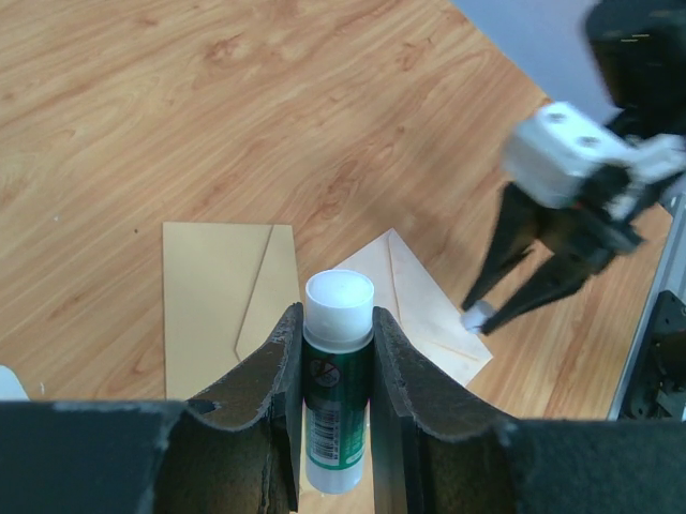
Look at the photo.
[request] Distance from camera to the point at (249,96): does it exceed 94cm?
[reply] no
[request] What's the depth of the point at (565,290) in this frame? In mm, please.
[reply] roughly 314mm
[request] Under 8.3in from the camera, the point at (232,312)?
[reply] no
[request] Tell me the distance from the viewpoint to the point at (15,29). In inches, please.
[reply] roughly 15.6in
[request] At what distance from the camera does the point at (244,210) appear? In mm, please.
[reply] roughly 414mm
